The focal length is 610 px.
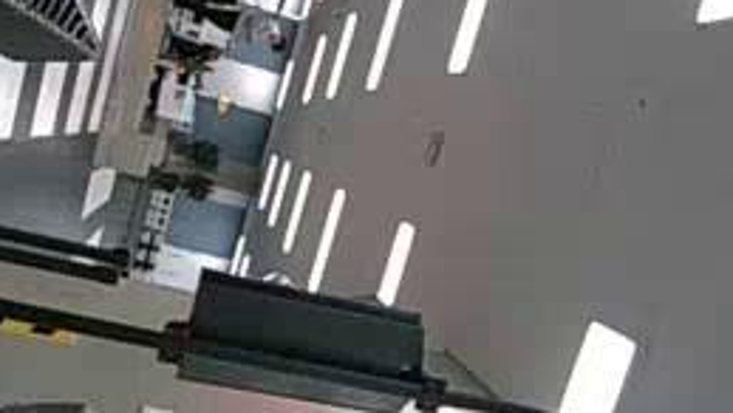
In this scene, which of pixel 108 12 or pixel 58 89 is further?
pixel 108 12

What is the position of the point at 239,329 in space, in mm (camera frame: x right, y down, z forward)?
(-360, 347, 1689)

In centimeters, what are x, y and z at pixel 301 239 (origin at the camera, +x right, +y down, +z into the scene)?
(-85.9, 42.9, 792.5)

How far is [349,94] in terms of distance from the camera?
24.545ft

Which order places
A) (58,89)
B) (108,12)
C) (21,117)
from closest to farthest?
(21,117) < (58,89) < (108,12)

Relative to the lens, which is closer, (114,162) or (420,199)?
(420,199)

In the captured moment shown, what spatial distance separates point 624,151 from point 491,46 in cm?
167.0

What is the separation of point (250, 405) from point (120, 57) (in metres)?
4.855

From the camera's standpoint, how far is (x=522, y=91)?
3442 millimetres

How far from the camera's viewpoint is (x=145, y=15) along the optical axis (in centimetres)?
627.2

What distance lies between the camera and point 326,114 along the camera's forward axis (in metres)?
8.380

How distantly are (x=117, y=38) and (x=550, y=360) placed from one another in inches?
196.75

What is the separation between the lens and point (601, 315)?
2.393m

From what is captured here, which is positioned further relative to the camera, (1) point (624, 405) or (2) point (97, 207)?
(2) point (97, 207)

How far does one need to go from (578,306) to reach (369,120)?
4.035 metres

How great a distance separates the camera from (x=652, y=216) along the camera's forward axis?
2.291 m

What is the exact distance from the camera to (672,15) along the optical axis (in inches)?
98.25

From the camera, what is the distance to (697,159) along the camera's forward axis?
7.130 feet

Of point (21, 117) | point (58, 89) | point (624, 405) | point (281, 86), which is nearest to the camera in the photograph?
point (624, 405)

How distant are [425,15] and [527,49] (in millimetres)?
2079

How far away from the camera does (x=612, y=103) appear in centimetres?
268.7

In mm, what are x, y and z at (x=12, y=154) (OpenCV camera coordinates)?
(-2056, -306, 3415)

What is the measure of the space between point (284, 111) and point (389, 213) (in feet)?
21.976
